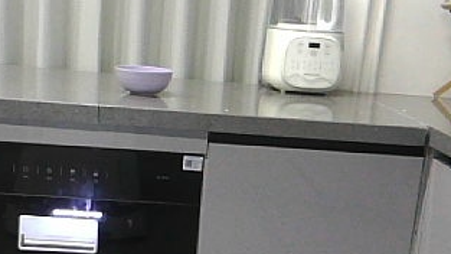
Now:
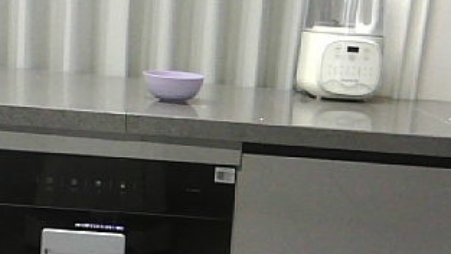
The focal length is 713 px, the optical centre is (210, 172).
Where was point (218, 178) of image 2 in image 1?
[186, 166]
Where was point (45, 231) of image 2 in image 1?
[22, 218]
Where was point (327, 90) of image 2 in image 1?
[291, 83]
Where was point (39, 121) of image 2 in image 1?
[16, 113]
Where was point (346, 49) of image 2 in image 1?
[308, 45]
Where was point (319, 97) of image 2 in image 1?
[283, 90]
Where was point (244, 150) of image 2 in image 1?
[210, 140]
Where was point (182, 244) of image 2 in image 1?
[153, 229]
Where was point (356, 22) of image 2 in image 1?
[317, 19]
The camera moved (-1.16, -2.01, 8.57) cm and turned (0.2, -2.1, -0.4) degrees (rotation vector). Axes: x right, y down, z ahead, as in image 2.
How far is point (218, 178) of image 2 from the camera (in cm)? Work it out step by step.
Match in image 1: (186, 166)
Lens distortion: small
With the camera's turn undone = (186, 166) rotated by (-0.2, 2.1, 0.4) degrees = (212, 168)
Shift in y = 168 − 178 = -10 px
Pixels from centre = 168 − 172 = -4 px
Depth = (focal length × move down − pixels from centre × move ahead) / shift = (713 × (-2.01) − (-4) × 8.57) / (-10) = (-1433.13 − (-34.28)) / (-10) = -1398.85 / (-10) = 139.9 cm
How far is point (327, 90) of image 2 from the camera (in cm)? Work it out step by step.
Match in image 1: (291, 83)
Lens distortion: small
With the camera's turn undone = (291, 83) rotated by (-0.2, 2.1, 0.4) degrees = (318, 86)
Shift in x = 318 − 327 = -9 px, too small to triangulate
Depth by eye ≈ 178.3 cm
